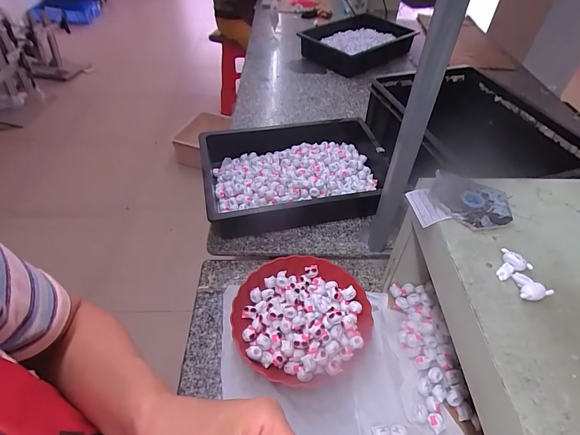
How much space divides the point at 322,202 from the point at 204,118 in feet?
5.87

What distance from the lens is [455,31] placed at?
438 mm

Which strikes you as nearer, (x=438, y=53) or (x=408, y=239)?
(x=438, y=53)

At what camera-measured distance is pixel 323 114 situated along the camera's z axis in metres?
1.20

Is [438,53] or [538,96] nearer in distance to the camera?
[438,53]

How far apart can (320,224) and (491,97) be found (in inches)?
25.82

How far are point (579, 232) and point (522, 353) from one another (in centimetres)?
21.6

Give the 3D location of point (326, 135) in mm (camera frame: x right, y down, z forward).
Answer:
(105, -234, 975)

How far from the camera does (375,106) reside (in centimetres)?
98.6

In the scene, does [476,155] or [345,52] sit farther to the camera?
[345,52]

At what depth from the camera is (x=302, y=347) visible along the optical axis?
0.57 m

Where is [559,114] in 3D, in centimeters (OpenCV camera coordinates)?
(98.2, -37.5, 123.1)

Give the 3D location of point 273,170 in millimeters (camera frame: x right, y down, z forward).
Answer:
(-42, -121, 883)

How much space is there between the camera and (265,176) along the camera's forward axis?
0.85m

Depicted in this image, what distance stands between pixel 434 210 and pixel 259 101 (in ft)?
3.17

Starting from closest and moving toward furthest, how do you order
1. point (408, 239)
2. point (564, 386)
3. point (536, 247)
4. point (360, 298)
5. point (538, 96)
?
point (564, 386)
point (536, 247)
point (408, 239)
point (360, 298)
point (538, 96)

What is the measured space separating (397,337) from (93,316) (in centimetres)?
48.5

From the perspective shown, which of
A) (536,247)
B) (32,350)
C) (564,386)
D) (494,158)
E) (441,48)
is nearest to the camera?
(32,350)

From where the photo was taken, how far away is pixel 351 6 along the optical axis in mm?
2007

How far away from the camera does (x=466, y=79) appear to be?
3.414ft

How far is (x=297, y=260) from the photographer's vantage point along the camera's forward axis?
70.1 cm

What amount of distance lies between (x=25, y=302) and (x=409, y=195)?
43.2 cm

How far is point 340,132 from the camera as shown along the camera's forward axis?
98.8 centimetres
